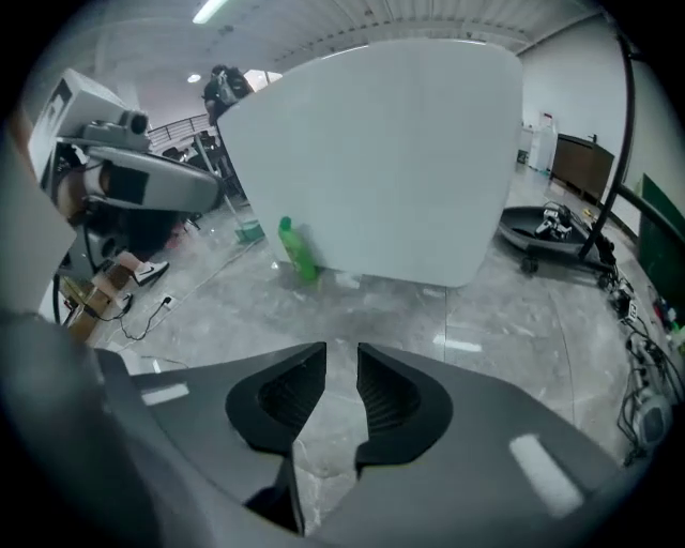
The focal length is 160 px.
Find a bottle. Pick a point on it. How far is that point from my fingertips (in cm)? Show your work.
Where the fingertips would meet: pixel (331, 347), depth ≈ 10.7 cm
Bottle: pixel (298, 247), depth ≈ 47.2 cm
Forward = object depth - fingertip depth = 47.2 - 10.7 = 36.5 cm
Right of the fingertips ≈ -12.5 cm
Down from the fingertips ≈ -12.5 cm
Distance = √(forward² + right² + down²) = √(36.5² + (-12.5)² + (-12.5)²) = 40.6 cm
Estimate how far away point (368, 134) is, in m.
0.258
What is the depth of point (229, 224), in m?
1.212
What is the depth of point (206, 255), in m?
0.902
